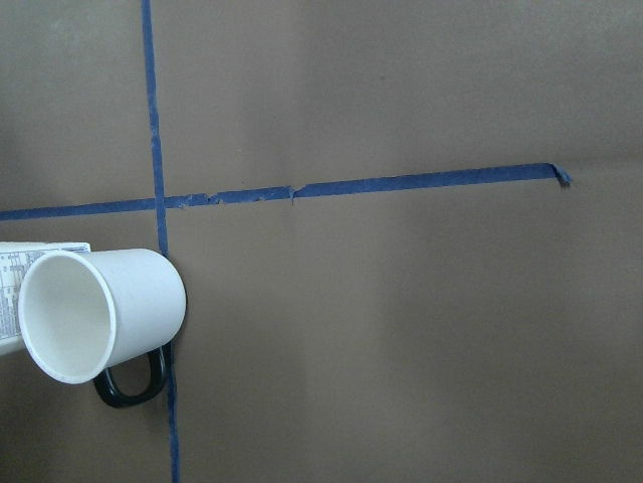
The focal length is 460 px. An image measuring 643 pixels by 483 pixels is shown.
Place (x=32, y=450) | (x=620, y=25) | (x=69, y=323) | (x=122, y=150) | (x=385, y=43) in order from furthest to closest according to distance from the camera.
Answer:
(x=32, y=450) → (x=122, y=150) → (x=69, y=323) → (x=385, y=43) → (x=620, y=25)

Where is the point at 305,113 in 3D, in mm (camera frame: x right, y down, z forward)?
(-12, -96, 350)

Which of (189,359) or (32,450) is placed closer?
(189,359)

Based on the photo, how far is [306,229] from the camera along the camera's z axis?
355 mm

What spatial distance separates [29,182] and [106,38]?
162 millimetres

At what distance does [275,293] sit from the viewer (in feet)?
1.204

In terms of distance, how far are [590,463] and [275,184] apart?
286 millimetres

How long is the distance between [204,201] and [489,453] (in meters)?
0.285

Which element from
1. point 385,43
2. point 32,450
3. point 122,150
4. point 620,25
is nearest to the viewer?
point 620,25

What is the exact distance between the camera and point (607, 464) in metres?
0.291

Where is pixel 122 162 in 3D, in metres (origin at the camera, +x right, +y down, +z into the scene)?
(-0.179, -0.069, 0.414)

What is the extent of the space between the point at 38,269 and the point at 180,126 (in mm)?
155

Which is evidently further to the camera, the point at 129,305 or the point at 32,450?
the point at 32,450

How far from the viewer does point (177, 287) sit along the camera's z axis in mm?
386

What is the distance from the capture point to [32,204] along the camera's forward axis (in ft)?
1.497

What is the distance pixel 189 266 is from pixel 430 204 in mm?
207

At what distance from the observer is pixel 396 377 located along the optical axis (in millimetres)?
336

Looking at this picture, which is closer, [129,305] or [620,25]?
[620,25]

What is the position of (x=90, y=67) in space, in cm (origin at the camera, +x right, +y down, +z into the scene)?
(-21.0, -15.6, 42.1)

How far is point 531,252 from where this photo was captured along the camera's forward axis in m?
0.300

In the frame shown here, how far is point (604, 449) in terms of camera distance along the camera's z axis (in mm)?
291

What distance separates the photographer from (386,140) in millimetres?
330

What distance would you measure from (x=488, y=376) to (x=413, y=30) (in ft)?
0.794
